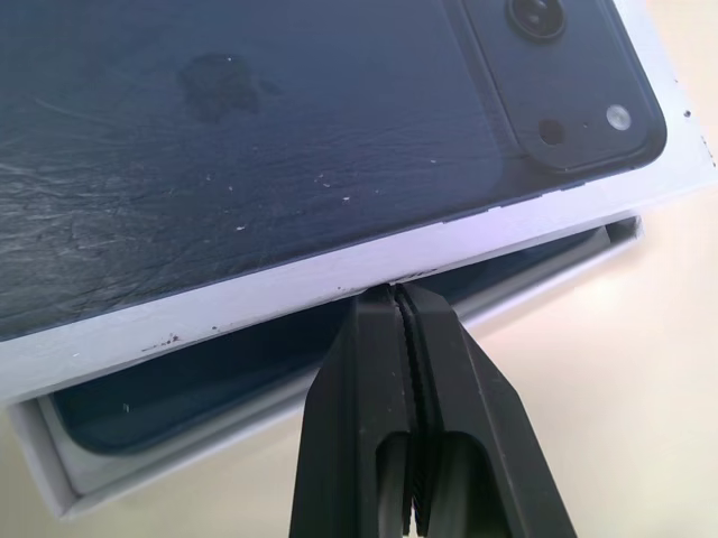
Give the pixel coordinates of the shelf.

No shelf in view.

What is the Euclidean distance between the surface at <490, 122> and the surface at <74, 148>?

94 mm.

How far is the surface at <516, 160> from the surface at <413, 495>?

82 mm.

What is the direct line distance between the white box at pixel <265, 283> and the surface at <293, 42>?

57 mm.

